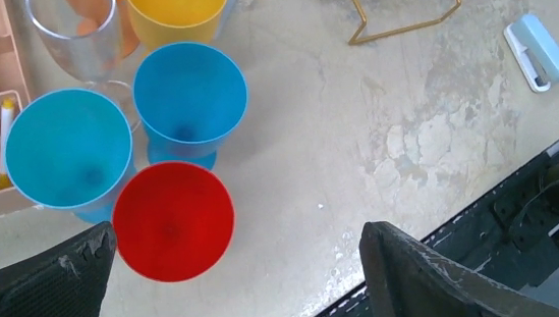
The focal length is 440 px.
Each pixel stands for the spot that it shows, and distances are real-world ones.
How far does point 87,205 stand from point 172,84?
13.2 centimetres

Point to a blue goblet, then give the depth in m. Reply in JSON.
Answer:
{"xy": [189, 102], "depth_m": 0.400}

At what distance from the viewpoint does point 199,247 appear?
359 mm

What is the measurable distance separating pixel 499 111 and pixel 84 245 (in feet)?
1.968

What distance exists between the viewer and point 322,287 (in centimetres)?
48.2

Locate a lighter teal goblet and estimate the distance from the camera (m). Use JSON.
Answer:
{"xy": [67, 150], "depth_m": 0.358}

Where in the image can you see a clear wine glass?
(71, 9)

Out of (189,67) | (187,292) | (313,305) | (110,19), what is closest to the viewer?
(110,19)

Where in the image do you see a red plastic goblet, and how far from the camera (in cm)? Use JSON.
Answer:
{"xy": [172, 220], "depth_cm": 39.7}

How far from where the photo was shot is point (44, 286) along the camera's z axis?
100 millimetres

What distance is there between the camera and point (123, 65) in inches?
19.11

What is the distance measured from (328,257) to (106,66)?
0.307 m

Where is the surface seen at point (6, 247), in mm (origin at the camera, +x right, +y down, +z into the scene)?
(-264, 86, 414)

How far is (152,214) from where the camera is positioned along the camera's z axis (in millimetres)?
379

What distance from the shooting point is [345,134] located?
53.3 centimetres

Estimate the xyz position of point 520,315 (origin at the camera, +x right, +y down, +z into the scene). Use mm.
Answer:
(41, 27, 75)

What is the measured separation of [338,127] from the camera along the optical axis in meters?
0.533

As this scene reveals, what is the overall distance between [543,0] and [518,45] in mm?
116

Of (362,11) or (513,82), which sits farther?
(513,82)

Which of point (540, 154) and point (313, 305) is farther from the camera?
point (540, 154)

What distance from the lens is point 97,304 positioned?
0.434ft
